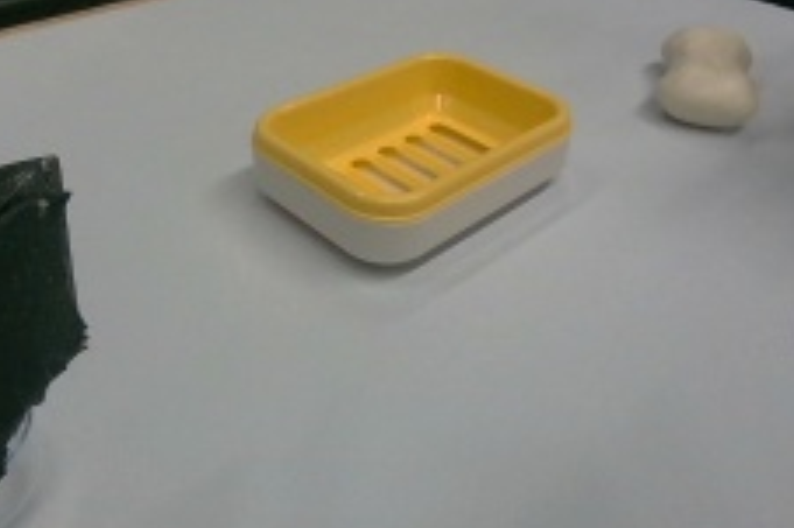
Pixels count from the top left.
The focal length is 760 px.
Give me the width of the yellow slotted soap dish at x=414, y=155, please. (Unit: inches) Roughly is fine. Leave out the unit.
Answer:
5
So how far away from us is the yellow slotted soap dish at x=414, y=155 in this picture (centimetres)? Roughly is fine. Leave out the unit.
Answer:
36
